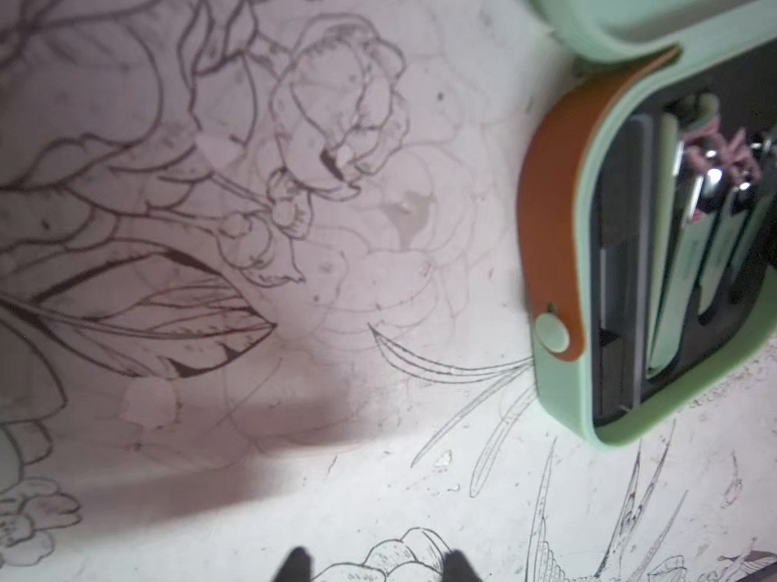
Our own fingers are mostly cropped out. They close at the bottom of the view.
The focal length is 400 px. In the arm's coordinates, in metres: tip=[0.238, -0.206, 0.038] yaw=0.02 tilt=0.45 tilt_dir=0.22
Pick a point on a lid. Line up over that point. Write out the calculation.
Lid: pixel (615, 29)
Where the gripper would land: (339, 495)
Gap right in the image ≈ 0.064 m
Gap up in the image ≈ 0.111 m
Image right, in the arm's axes = (cos(yaw), sin(yaw)) = (cos(0.02), sin(0.02)) = (1.000, 0.020)
Image up, in the arm's axes = (-sin(yaw), cos(yaw)) = (-0.020, 1.000)
Move = gap right * image right + gap up * image up = 0.064 * (1.000, 0.020) + 0.111 * (-0.020, 1.000) = (0.062, 0.112) m
Goal = tip + move = (0.238, -0.206) + (0.062, 0.112) = (0.300, -0.094) m
Distance to move = sqrt(0.062^2 + 0.112^2) = 0.128 m
Lined up already (within 0.02 m)? 0.128 >= 0.02, so no
